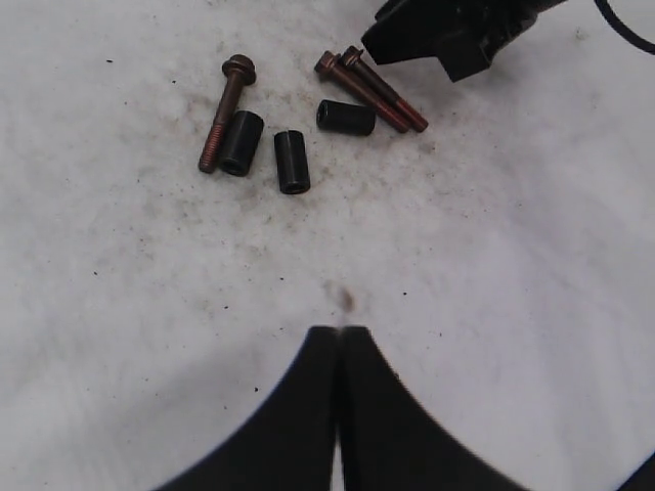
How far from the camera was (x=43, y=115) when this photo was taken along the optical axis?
0.259m

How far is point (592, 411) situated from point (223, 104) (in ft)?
0.953

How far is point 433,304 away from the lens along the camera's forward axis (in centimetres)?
30.3

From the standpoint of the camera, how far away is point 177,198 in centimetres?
26.8

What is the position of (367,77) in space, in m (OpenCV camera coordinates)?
(0.026, -0.096, 0.332)

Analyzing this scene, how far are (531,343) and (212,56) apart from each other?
265 mm

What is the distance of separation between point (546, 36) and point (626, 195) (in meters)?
0.153

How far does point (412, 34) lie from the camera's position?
0.295 meters

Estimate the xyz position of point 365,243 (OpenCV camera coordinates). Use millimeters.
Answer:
(22, 12, 301)

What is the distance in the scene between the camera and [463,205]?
13.35 inches

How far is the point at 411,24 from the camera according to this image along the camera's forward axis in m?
0.290

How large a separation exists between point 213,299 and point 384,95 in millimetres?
176

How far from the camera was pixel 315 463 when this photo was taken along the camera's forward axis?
6.6 cm

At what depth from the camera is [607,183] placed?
400 mm

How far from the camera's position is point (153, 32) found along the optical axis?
30.0 centimetres

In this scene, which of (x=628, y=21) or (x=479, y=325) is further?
(x=628, y=21)

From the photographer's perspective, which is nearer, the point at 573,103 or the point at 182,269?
the point at 182,269

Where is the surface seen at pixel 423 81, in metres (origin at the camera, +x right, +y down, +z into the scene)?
(0.069, -0.103, 0.368)

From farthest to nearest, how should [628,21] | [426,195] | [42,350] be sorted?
[628,21], [426,195], [42,350]

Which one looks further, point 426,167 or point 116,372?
point 426,167

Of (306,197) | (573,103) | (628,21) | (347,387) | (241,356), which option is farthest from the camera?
(628,21)

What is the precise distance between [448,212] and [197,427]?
199 millimetres

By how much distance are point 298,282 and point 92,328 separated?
0.102 meters
